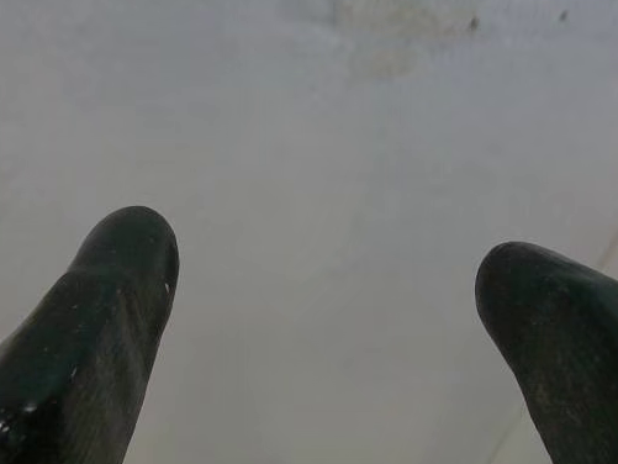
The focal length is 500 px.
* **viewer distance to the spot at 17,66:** 26 cm
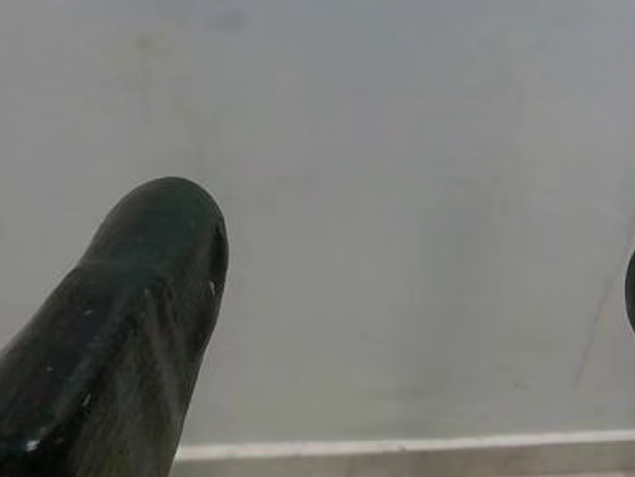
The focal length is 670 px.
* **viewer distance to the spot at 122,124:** 63 cm
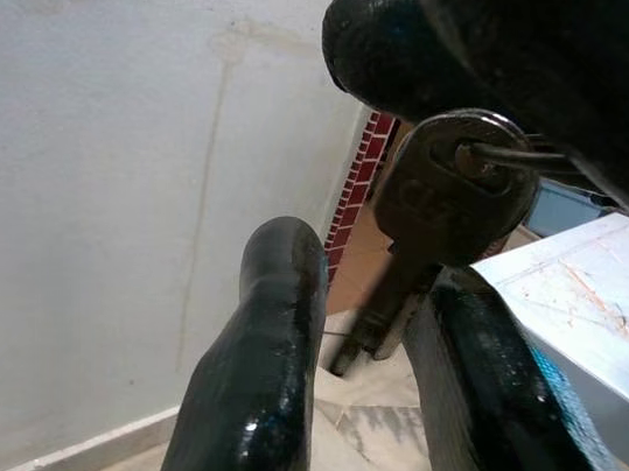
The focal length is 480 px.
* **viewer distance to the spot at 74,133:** 55 cm
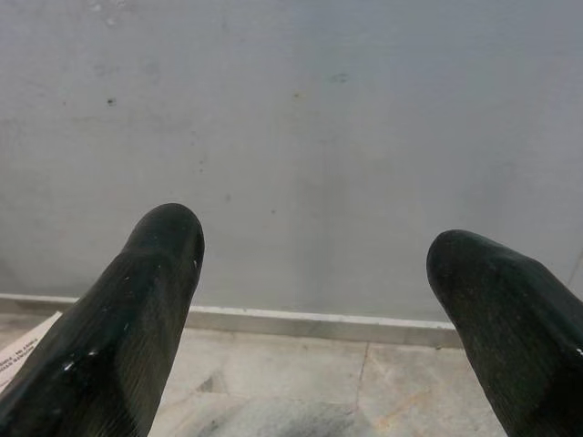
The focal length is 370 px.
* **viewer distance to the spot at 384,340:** 92 cm
